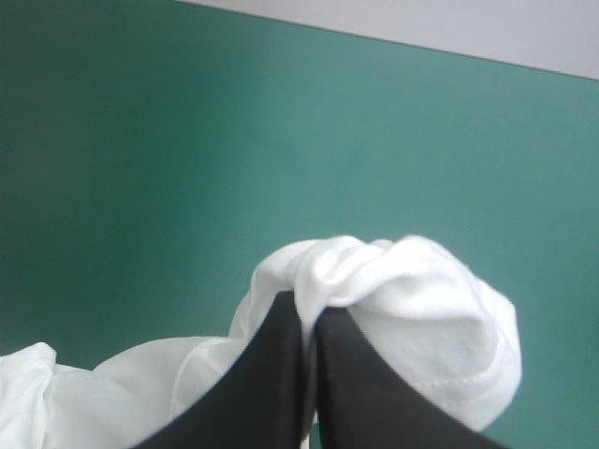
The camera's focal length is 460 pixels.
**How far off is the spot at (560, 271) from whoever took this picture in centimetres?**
42.7cm

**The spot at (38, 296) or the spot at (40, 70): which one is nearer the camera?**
the spot at (38, 296)

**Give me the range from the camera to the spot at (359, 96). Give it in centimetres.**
50.6cm

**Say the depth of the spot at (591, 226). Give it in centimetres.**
45.0cm

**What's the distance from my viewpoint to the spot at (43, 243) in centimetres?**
40.7cm

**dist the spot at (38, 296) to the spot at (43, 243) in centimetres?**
4.8cm

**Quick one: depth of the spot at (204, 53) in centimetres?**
52.3cm

